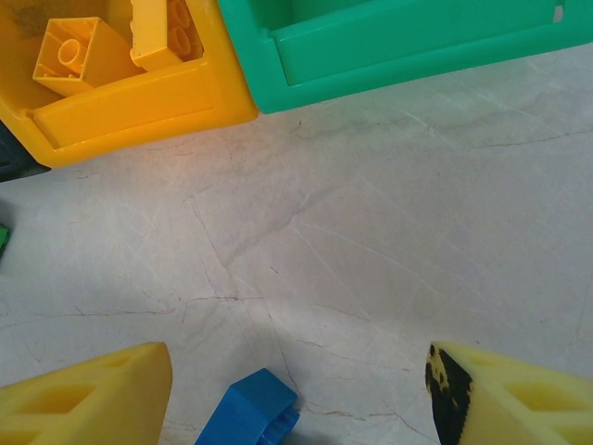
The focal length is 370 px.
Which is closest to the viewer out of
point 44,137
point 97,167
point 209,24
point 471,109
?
point 209,24

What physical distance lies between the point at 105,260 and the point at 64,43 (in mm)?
112

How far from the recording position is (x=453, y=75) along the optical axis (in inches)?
6.08

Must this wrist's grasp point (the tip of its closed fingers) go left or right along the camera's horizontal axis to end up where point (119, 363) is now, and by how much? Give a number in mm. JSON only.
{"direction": "left", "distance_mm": 38}

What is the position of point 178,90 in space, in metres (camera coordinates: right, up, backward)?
(-0.047, 0.055, -0.149)

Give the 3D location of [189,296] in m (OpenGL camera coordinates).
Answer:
(-0.051, -0.036, -0.180)

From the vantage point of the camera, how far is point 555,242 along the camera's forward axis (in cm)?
13.2

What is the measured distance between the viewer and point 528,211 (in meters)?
0.137

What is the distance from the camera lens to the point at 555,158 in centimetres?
13.7

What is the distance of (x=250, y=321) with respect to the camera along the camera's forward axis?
0.167 metres

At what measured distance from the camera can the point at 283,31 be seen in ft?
0.424

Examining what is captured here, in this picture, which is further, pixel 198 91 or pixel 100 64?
pixel 100 64

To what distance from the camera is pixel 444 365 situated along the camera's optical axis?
0.082 metres

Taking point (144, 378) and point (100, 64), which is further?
point (100, 64)

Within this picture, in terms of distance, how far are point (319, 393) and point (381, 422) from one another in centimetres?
2.7

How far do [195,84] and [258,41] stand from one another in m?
0.033

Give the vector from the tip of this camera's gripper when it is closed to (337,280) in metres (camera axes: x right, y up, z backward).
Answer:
(0.018, 0.011, -0.064)

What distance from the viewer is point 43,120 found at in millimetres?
168

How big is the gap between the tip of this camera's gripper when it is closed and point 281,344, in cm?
7.1

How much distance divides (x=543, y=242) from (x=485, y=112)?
0.056 metres

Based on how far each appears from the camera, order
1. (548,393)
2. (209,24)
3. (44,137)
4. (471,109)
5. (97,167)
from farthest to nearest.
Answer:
(97,167) → (44,137) → (471,109) → (209,24) → (548,393)

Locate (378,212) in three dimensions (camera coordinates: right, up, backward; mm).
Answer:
(37, 5, -156)

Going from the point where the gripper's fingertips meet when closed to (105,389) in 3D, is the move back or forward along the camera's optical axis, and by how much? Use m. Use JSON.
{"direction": "back", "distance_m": 0.026}

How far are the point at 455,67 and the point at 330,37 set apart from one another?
0.149ft

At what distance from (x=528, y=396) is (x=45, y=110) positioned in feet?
0.674

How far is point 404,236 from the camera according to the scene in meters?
0.151

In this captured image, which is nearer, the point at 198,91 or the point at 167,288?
the point at 198,91
